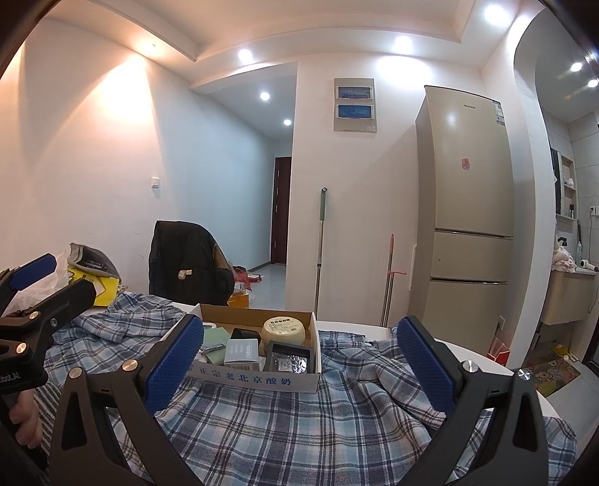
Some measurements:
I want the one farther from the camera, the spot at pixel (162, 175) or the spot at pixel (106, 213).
The spot at pixel (162, 175).
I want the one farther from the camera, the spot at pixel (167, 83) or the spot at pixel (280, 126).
The spot at pixel (280, 126).
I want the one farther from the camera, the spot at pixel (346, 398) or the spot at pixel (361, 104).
The spot at pixel (361, 104).
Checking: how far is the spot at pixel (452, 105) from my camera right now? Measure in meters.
0.86 metres.
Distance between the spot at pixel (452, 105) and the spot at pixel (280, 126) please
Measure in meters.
3.06 metres.
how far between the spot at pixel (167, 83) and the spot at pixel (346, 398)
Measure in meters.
2.67 metres.
